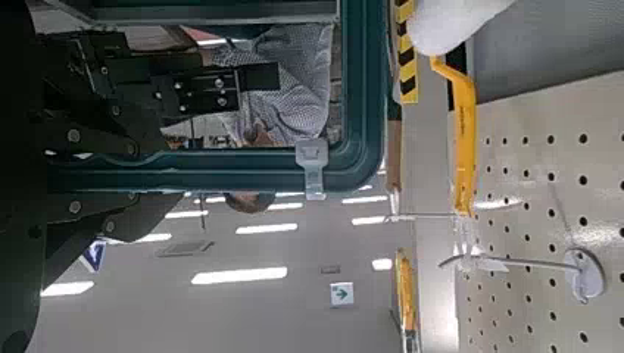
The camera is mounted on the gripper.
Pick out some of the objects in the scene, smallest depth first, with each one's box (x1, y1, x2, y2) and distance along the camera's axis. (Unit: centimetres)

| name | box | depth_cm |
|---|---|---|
| yellow handle tool | [430, 57, 475, 216] | 21.0 |
| metal pegboard hook | [439, 249, 605, 304] | 22.1 |
| white pegboard | [456, 72, 624, 353] | 24.6 |
| yellow handle tool | [396, 249, 421, 353] | 39.0 |

